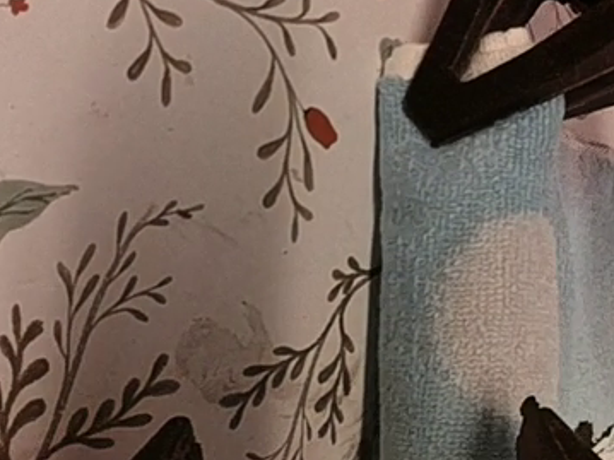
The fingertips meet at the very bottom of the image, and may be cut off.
* **the towel at x=524, y=235 left-right offset from the fingertips:** 3.9 centimeters right
* **the towel at x=524, y=235 approach-axis distance ahead of gripper:** 4.8 centimeters
* **Wrist camera up/down from the gripper axis toward the towel at x=524, y=235:** up
